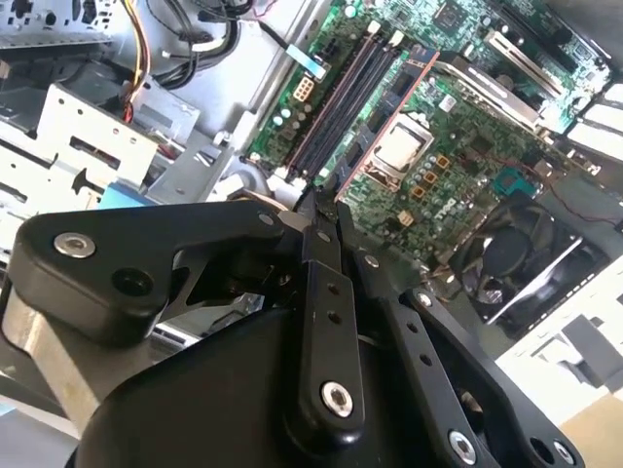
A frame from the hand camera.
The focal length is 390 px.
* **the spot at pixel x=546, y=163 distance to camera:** 35.3cm.
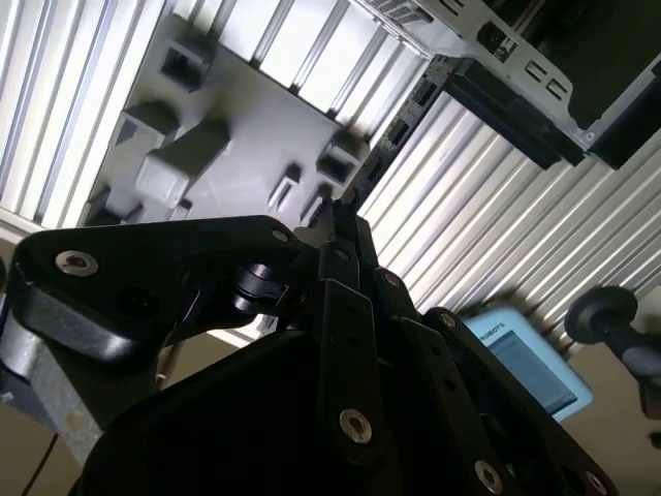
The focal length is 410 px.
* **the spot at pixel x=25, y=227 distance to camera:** 42.1cm.
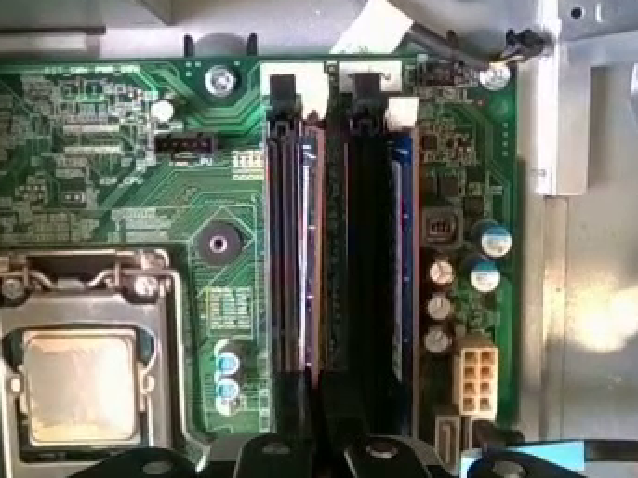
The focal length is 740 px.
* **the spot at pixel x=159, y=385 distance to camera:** 20.0cm.
